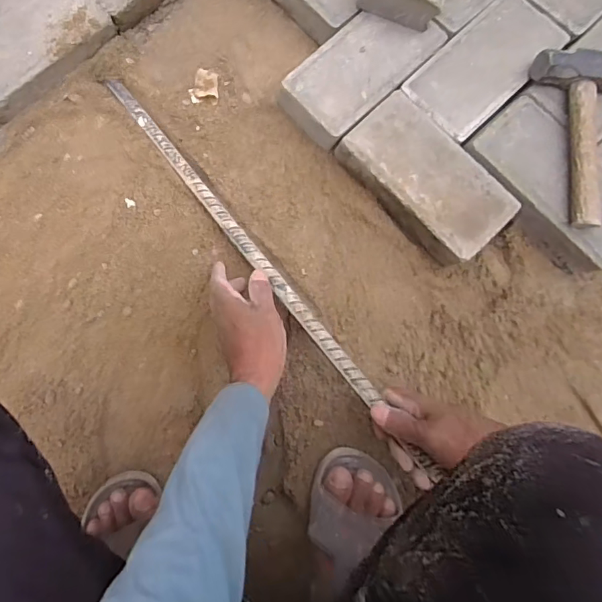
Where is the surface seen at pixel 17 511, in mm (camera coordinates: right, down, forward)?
(-178, 128, 302)

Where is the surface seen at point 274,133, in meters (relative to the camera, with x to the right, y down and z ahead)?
(-0.037, -0.224, 0.605)

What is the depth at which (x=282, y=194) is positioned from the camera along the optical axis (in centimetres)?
61.3

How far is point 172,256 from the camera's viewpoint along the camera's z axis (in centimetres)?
58.9

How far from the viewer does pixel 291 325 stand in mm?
600

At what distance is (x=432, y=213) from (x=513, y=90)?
7.48 inches

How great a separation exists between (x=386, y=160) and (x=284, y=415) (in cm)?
32.7

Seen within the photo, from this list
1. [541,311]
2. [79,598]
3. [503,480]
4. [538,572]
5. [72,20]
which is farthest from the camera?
[541,311]

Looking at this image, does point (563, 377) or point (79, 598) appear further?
point (563, 377)

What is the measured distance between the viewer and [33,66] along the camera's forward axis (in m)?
0.524

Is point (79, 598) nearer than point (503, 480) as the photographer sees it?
No

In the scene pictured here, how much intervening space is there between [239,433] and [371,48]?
0.477 metres

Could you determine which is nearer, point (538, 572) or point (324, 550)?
point (538, 572)

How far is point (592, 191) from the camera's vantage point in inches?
22.94

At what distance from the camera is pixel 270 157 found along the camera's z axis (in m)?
0.604

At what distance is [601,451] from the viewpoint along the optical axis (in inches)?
11.38

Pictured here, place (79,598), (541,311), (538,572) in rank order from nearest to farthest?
(538,572)
(79,598)
(541,311)

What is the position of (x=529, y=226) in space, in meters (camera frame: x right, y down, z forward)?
(0.278, -0.101, 0.637)

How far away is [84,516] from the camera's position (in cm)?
55.2

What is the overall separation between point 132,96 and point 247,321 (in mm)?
363

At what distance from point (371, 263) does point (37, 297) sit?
42.7 centimetres

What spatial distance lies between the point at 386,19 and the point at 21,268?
56.8cm

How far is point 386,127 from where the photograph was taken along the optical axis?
573mm
